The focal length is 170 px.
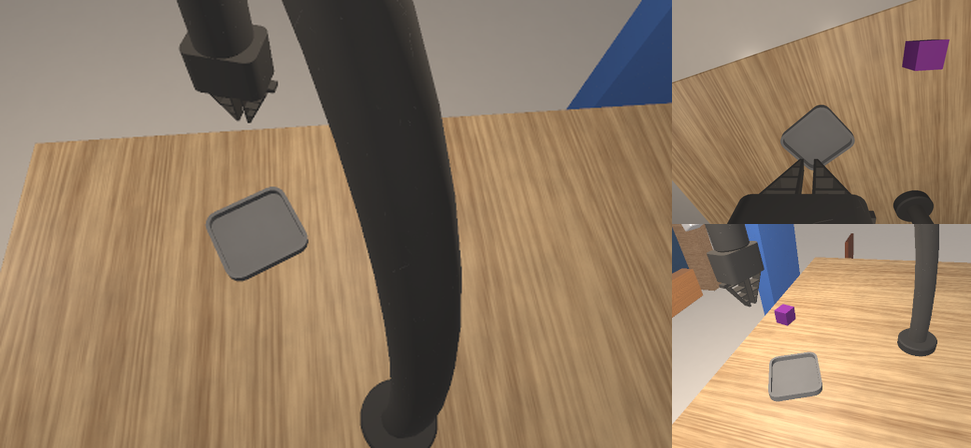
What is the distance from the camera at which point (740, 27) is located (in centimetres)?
88.6

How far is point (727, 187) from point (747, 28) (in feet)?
2.699

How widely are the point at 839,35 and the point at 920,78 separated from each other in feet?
0.537

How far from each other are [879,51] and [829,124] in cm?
15.8

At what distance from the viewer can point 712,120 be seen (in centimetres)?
32.3

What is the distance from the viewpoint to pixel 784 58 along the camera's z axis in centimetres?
28.0

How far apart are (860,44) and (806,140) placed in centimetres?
20.5

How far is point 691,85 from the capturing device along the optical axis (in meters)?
0.295

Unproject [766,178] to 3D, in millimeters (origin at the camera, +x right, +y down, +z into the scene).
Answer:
(-129, 155, 385)

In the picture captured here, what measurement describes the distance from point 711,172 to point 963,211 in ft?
2.088

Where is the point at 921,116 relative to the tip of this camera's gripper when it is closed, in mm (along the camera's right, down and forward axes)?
(209, -43, 169)

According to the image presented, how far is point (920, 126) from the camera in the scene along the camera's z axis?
1.109 feet

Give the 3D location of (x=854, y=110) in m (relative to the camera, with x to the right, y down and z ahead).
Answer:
(0.065, -0.003, 0.321)

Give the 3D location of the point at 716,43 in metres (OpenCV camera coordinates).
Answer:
(-0.587, -0.383, 0.916)

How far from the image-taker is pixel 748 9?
85.5cm

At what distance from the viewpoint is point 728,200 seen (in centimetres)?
41.2

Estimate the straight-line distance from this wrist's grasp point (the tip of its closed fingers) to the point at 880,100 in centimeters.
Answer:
21.0

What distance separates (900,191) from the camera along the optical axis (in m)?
0.408

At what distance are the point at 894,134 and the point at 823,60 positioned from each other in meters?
0.209

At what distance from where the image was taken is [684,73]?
38.40 inches
